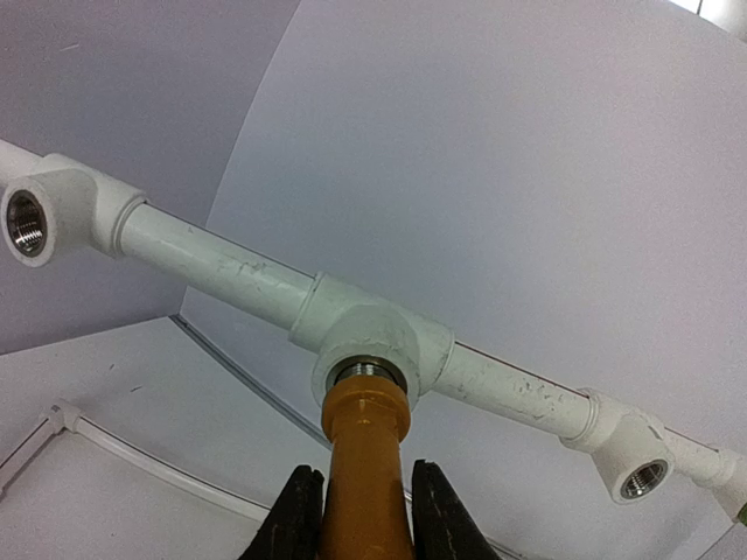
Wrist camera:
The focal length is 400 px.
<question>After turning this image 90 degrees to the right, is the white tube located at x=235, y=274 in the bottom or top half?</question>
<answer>Top.</answer>
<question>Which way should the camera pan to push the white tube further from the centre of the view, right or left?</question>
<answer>Right.</answer>
